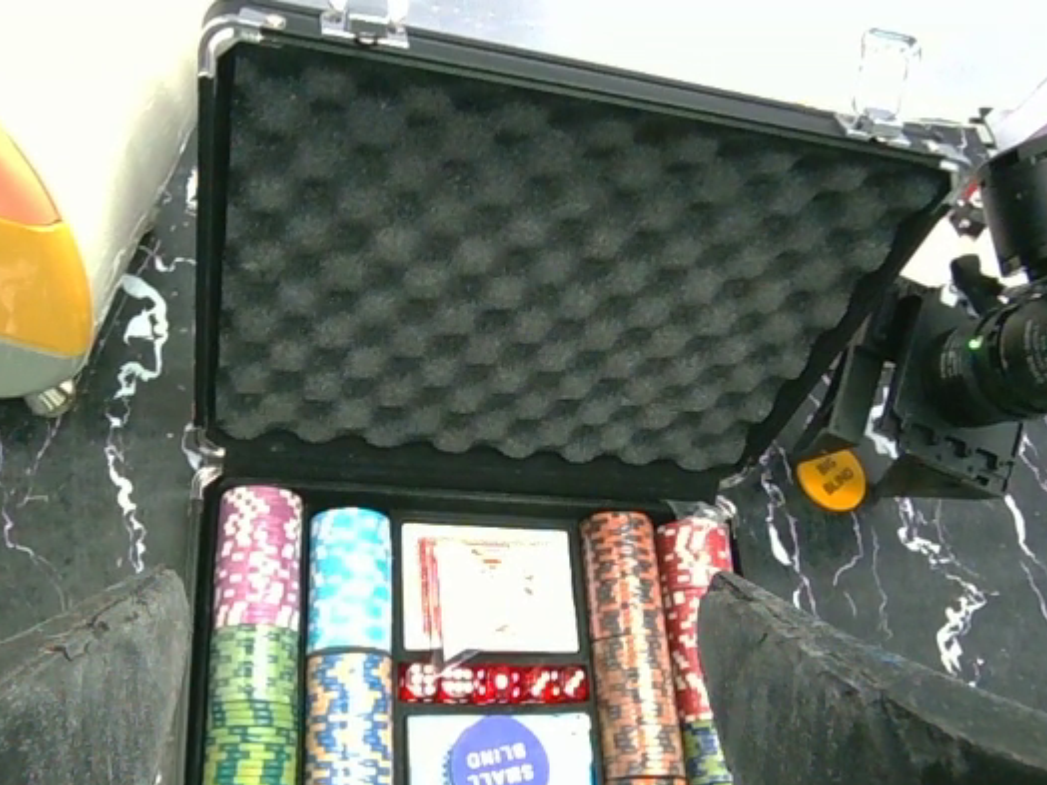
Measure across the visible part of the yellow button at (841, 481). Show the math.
True size ≈ 4.2 cm
Edges: (801, 489), (864, 477)
Size in pixels = √((864 − 801)² + (489 − 477)²) = 64 px
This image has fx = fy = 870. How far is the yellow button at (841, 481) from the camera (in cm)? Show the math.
Distance = focal length × true size / size in pixels = 870 × 4.2 / 64 = 57.1 cm
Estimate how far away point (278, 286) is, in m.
0.360
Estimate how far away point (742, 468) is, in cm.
47.8
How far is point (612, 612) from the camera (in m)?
0.438
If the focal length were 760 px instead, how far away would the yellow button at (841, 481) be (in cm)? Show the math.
Distance = focal length × true size / size in pixels = 760 × 4.2 / 64 = 49.9 cm
